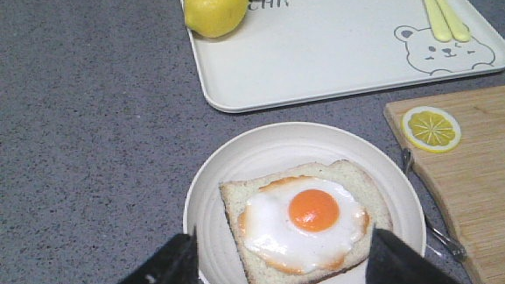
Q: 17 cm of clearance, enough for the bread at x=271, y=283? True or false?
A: True.
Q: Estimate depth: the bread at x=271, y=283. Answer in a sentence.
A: The bread at x=271, y=283 is at a depth of 12.7 in.
